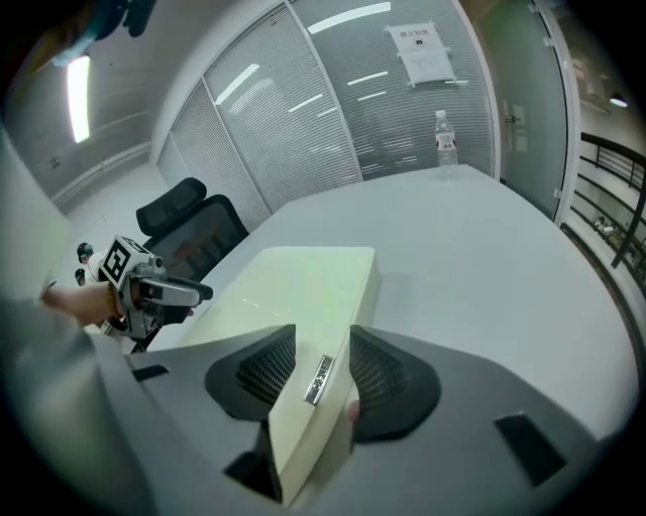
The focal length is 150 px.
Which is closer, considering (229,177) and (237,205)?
(229,177)

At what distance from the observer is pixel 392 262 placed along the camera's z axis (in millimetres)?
242

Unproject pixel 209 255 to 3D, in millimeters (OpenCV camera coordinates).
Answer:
(-532, -6, 607)

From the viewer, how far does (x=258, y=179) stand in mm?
1420

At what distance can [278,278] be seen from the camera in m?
0.220

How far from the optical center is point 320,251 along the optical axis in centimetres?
23.6

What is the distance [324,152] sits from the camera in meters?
1.090

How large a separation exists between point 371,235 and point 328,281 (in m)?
0.190

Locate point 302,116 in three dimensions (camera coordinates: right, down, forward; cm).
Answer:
(-17.8, -109.8, 93.8)

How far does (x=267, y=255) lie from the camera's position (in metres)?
0.287

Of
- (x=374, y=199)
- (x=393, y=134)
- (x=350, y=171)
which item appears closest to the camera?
(x=374, y=199)

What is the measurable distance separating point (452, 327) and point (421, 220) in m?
0.243

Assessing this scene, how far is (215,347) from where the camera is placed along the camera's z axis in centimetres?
6.2

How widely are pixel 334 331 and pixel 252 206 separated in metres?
1.886

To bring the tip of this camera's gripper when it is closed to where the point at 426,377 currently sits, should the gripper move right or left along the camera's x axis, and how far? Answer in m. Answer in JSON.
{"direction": "right", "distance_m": 0.049}

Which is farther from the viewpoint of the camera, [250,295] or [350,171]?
[350,171]

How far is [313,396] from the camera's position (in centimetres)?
10.5

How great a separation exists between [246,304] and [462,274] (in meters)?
0.306

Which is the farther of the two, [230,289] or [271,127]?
[271,127]

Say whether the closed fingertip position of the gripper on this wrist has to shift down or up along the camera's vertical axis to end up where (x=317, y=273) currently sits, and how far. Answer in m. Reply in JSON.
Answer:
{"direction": "up", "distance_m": 0.031}

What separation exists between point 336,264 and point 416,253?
144mm

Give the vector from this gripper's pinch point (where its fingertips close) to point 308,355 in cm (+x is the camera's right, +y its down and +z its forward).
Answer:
(-0.8, 3.3, 1.3)

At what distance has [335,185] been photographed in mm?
1246

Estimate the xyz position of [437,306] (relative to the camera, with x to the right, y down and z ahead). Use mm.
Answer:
(137, 61, 157)

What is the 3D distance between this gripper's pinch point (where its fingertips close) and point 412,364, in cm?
6.9

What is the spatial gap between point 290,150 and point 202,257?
1113 millimetres

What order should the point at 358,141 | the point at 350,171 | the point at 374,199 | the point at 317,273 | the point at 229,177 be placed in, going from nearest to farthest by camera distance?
the point at 317,273 < the point at 374,199 < the point at 358,141 < the point at 350,171 < the point at 229,177
